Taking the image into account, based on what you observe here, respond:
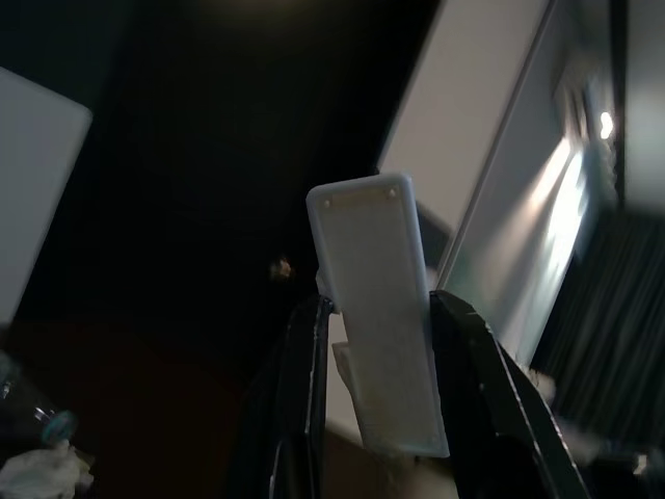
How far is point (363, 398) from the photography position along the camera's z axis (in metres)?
0.117

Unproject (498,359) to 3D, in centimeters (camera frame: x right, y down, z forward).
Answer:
(2.9, 2.0, 7.7)

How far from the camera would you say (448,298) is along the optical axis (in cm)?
10.5

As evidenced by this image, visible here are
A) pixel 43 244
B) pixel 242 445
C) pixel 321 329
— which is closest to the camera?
pixel 242 445

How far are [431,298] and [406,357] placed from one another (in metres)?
0.017

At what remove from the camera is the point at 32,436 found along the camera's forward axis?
1.295 feet

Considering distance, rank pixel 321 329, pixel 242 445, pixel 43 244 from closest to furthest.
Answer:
pixel 242 445
pixel 321 329
pixel 43 244

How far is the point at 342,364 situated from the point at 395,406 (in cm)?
1.8

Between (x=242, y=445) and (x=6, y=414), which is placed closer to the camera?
(x=242, y=445)

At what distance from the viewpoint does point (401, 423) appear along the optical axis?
0.116m

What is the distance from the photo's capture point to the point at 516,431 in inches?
2.49

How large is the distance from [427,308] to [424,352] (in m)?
0.012

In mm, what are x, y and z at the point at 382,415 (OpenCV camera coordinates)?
(13, 46, 116)

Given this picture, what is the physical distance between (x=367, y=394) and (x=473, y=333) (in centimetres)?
4.4

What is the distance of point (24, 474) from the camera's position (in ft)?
1.118

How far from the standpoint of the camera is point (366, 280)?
0.358ft

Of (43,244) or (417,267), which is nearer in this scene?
(417,267)

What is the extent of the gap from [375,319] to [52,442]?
429 mm

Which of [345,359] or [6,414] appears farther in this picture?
[6,414]

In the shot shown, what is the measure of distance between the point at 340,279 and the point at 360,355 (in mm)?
22

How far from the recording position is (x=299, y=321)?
100 mm

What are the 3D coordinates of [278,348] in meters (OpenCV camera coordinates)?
(-0.012, 0.021, 0.090)

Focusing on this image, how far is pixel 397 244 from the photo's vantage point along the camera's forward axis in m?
0.106
